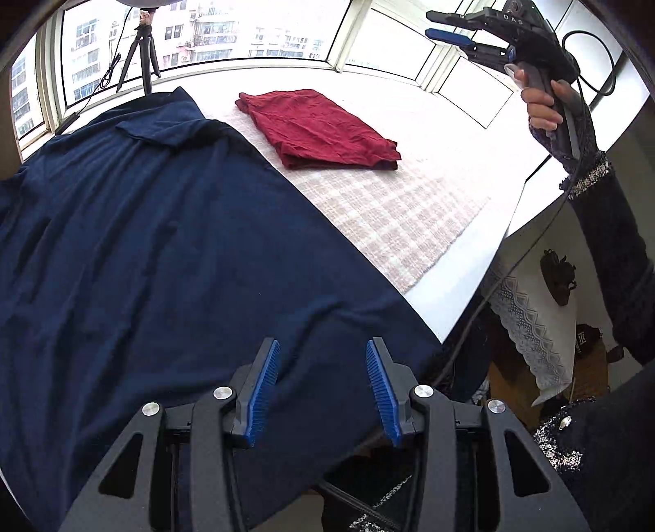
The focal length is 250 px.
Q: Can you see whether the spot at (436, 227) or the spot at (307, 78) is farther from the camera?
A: the spot at (307, 78)
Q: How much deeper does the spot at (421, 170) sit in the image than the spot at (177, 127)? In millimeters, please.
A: 155 millimeters
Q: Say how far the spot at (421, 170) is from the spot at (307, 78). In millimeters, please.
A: 438 millimeters
